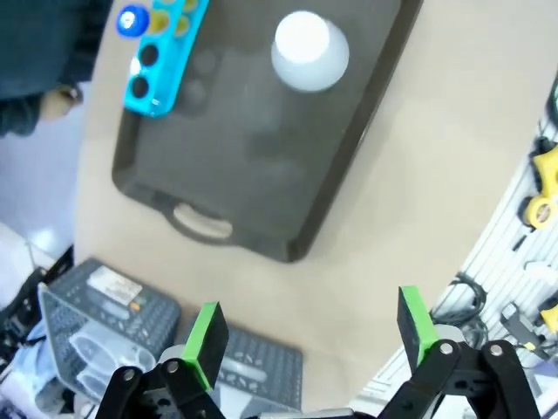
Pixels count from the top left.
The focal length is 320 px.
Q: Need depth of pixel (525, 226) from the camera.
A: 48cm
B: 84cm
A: A
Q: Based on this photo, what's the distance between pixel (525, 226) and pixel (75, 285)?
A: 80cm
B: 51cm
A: A
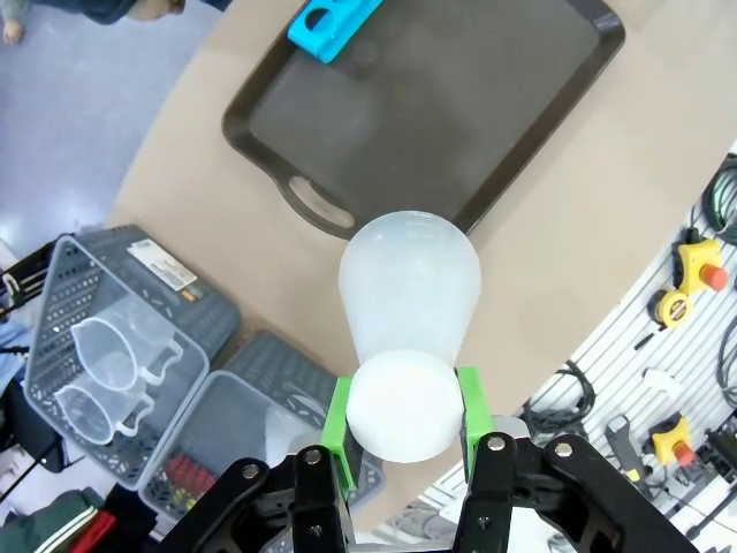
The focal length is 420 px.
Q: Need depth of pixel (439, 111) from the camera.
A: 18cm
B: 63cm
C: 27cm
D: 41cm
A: D
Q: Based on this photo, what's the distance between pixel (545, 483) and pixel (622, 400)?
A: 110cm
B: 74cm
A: B
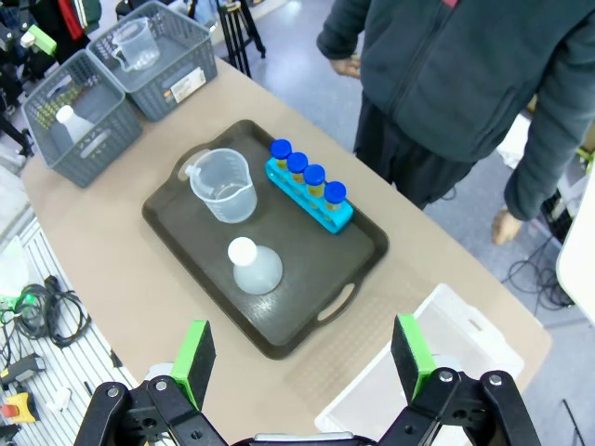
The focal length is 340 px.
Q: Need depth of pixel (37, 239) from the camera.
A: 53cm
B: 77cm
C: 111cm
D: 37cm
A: B
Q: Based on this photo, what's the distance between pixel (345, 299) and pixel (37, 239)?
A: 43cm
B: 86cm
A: B
